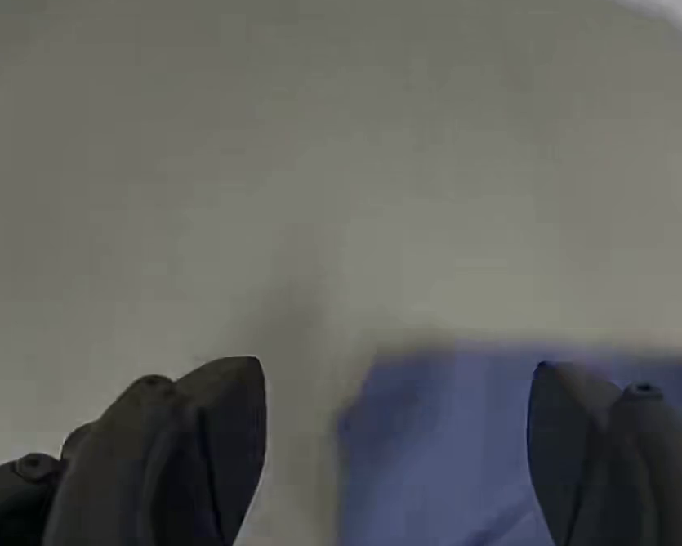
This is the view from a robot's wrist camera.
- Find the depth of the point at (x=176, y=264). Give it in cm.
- 34.3 centimetres
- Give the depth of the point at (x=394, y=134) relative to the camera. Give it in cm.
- 44.4 centimetres
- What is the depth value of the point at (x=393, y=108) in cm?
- 46.5 centimetres
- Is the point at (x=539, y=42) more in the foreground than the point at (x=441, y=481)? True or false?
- false
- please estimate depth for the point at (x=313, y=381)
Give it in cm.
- 31.1 centimetres
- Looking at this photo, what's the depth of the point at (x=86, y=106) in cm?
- 41.5 centimetres
